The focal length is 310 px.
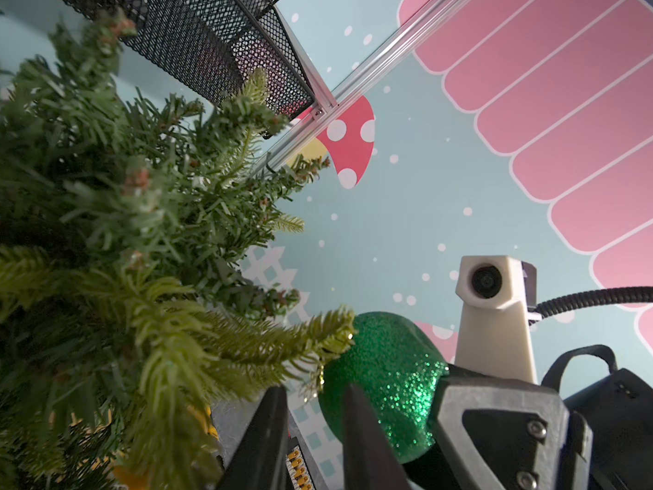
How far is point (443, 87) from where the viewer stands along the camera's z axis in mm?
629

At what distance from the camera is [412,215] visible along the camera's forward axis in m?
0.641

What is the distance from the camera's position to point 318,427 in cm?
68.0

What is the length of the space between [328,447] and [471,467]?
25.31 inches

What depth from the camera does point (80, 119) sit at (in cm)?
8.7

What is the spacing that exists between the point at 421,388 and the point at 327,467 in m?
0.682

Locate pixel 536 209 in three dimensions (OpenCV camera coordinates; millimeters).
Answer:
(366, -59, 572)

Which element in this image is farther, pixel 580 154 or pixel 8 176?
pixel 580 154

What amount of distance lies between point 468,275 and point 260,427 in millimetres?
181

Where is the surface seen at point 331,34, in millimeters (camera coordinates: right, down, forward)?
(7, -363, 576)

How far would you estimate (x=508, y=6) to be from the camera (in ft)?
1.976

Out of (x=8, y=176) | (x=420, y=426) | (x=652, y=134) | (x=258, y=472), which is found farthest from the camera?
(x=652, y=134)

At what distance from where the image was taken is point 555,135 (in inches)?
22.32

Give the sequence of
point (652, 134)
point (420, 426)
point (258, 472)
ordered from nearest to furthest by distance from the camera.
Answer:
point (258, 472), point (420, 426), point (652, 134)

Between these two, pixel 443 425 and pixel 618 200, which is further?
pixel 618 200

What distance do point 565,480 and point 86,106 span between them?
0.764ft

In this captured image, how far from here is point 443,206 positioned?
622 mm

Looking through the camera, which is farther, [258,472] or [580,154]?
[580,154]

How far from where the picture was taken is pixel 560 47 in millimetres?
574

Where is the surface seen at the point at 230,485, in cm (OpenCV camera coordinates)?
(-1.9, 4.4, 5.9)

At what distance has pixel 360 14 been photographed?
58.4 centimetres

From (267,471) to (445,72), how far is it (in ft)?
2.344

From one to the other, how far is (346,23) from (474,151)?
1.073ft
